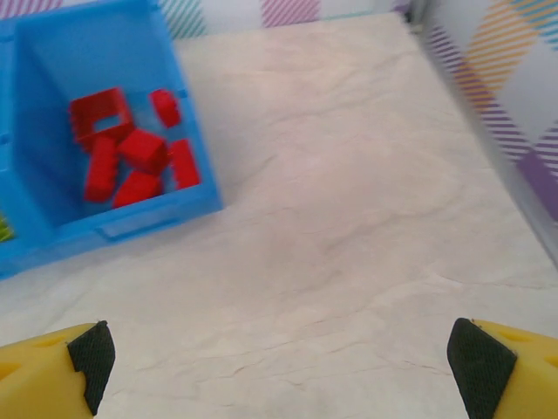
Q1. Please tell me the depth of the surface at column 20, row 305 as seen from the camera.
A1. Roughly 0.310 m.

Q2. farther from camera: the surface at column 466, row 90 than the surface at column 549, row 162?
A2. Yes.

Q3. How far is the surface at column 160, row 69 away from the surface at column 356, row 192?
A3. Roughly 0.281 m.

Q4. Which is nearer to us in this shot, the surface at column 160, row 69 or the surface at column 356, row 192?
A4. The surface at column 356, row 192.

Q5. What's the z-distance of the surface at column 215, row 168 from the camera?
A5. Roughly 0.383 m.

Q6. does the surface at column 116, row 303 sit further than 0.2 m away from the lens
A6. Yes.

